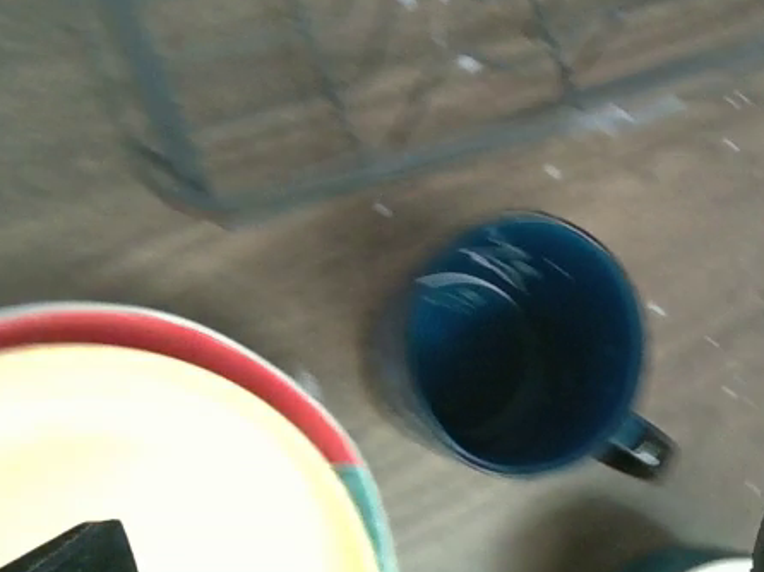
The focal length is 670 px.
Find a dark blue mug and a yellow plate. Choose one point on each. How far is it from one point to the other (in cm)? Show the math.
Dark blue mug: pixel (509, 348), depth ≈ 29.7 cm
Yellow plate: pixel (11, 447), depth ≈ 22.3 cm
Difference across the image ≈ 17.7 cm
Depth difference = 29.7 − 22.3 = 7.4 cm
Distance = √(difference across the image² + depth difference²) = √(17.7² + 7.4²) = 19.2 cm
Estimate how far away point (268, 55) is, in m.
0.295
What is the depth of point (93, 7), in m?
0.277
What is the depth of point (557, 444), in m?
0.240
